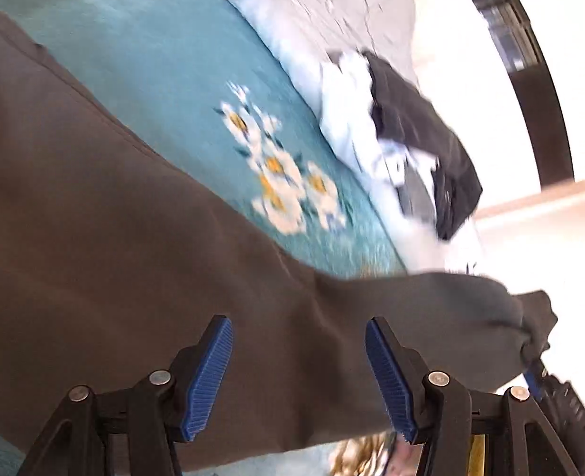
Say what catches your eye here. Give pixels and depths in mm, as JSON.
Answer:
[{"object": "grey trousers", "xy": [101, 270], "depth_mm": 150}, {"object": "teal blanket", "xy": [177, 66], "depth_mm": 269}]

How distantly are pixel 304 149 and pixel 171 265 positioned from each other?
262mm

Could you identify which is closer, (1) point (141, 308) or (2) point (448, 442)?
(2) point (448, 442)

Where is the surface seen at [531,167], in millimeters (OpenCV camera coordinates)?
(1790, -535, 1600)

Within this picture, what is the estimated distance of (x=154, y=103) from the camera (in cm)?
24.1

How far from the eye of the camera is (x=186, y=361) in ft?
0.27

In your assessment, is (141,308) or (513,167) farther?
(513,167)

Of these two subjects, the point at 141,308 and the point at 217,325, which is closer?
the point at 217,325

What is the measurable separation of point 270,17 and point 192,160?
0.30m

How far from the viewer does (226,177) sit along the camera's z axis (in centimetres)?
28.1

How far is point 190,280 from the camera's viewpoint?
0.19 meters

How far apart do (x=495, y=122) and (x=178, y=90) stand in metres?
2.05

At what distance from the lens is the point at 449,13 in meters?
1.13

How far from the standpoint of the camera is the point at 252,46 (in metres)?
0.37

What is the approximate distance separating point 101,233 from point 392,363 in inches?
6.88

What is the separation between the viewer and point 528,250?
178.9 centimetres

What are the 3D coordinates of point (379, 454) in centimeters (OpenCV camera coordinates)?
(11.9, 29.8, 30.8)

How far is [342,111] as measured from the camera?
0.40 meters
